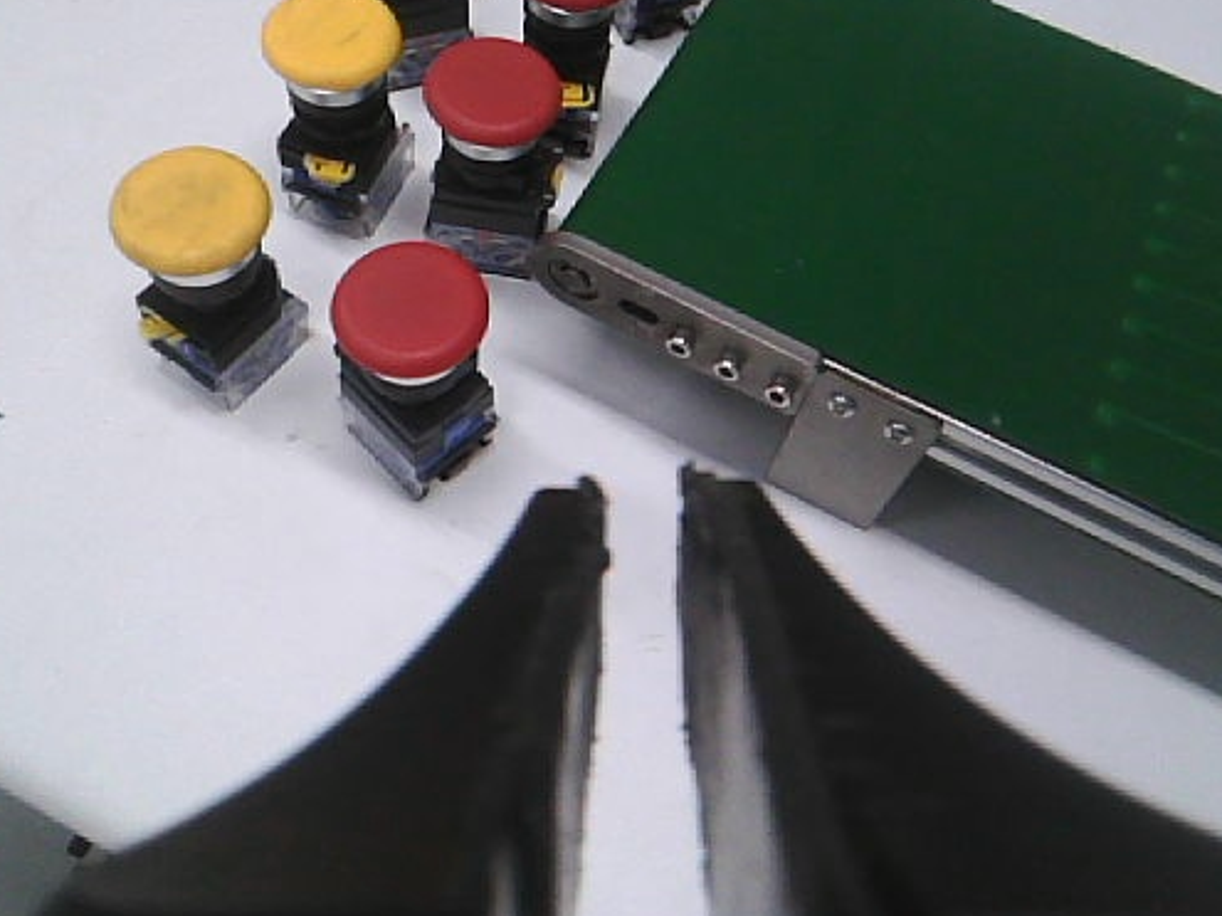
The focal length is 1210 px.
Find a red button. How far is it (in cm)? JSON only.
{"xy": [408, 307], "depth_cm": 29.6}
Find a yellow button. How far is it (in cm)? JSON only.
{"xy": [188, 213], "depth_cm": 30.1}
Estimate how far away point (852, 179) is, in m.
0.342
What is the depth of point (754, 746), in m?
0.080
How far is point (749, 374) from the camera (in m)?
0.318
